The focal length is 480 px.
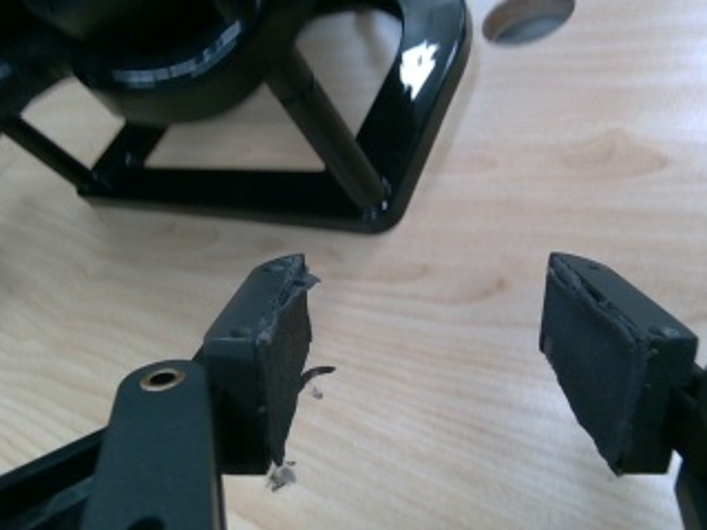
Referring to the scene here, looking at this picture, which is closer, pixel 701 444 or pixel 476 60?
pixel 701 444

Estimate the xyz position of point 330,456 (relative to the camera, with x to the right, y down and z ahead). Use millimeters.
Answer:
(-8, 70, 177)

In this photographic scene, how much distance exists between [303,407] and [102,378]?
0.424 ft

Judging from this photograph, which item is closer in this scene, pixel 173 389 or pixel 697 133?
pixel 173 389

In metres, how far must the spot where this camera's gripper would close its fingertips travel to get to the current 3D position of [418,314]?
0.08

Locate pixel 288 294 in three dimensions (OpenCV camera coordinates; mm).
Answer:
(-11, 5, 86)

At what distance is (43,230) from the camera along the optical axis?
38.3 cm

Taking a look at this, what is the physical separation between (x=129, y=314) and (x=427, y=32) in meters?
0.23

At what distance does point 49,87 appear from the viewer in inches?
9.76

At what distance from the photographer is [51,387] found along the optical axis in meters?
0.28

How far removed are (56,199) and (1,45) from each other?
18.7cm

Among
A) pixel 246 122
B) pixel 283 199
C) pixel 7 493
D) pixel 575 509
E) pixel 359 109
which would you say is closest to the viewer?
pixel 7 493

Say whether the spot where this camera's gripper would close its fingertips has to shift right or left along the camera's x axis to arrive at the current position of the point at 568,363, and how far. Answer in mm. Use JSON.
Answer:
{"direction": "right", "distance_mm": 25}

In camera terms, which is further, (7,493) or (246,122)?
(246,122)

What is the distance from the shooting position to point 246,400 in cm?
7.2

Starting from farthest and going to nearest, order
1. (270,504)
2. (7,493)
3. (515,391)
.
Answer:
(270,504) → (515,391) → (7,493)

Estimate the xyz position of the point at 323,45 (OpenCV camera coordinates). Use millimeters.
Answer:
(-20, -154, 336)

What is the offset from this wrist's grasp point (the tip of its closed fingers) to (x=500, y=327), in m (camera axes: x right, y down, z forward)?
(0.037, 0.017, 0.060)

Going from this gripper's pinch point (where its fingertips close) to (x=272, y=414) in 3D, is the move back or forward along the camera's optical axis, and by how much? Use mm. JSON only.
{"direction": "back", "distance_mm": 36}

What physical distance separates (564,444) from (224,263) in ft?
0.62

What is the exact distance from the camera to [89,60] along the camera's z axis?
0.17 meters

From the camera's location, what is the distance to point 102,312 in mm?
291

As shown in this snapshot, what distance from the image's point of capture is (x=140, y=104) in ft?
0.54

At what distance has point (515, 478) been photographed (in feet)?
0.47

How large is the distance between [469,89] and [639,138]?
91mm

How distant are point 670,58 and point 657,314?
181 millimetres

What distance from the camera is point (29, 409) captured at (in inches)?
10.79
